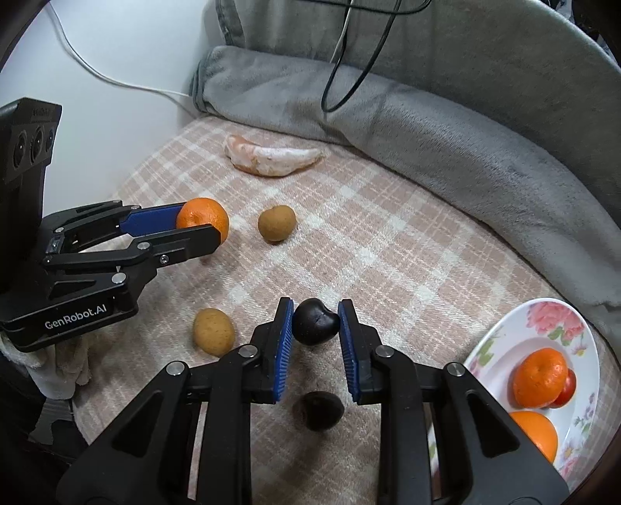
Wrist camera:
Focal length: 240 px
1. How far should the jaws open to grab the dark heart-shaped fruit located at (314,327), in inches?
0.9 inches.
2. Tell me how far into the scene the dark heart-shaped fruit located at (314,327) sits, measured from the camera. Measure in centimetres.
11.0 centimetres.
